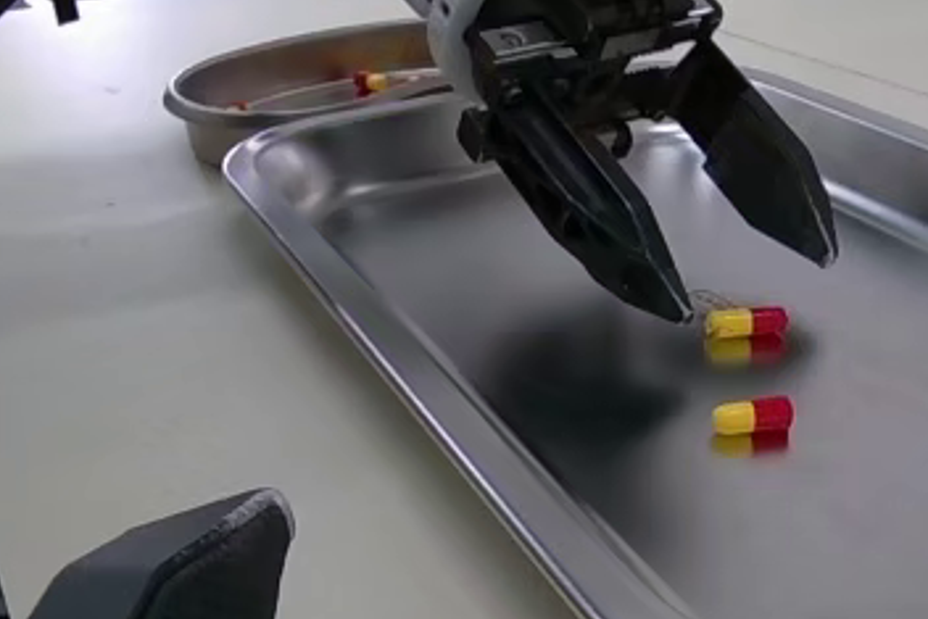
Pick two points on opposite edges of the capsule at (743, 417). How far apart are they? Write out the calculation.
Actual size: about 1.9 cm
Opposite edges: (712, 421), (791, 412)
Size in the image = sqrt((791 - 712)^2 + (421 - 412)^2) = 80 px
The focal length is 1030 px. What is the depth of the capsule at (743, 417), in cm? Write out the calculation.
Distance from the camera = focal length * actual size / size in the image = 1030 * 1.9 / 80 = 24.5 cm
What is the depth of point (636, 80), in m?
0.29
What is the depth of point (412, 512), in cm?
22.6
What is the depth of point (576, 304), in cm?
30.2
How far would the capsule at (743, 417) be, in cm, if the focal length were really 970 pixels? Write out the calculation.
Distance from the camera = focal length * actual size / size in the image = 970 * 1.9 / 80 = 23.0 cm
